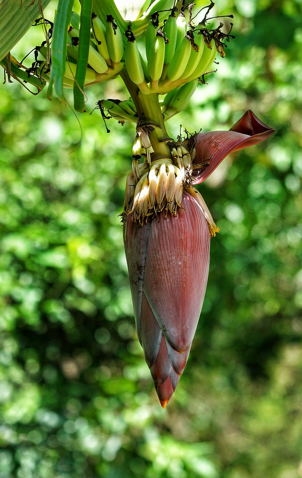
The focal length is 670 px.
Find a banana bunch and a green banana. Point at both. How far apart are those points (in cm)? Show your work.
Banana bunch: at (168, 58), depth ≈ 81.4 cm
Green banana: at (72, 70), depth ≈ 79.3 cm
Gap across the image ≈ 11.5 cm
Depth gap = 81.4 − 79.3 = 2.1 cm
Distance = √(gap across the image² + depth gap²) = √(11.5² + 2.1²) = 11.7 cm
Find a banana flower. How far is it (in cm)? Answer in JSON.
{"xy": [178, 260], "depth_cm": 72.3}
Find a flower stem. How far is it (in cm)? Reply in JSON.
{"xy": [149, 118], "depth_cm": 77.9}
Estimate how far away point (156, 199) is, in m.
0.737
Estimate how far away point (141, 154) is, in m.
0.780
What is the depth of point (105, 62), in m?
0.779
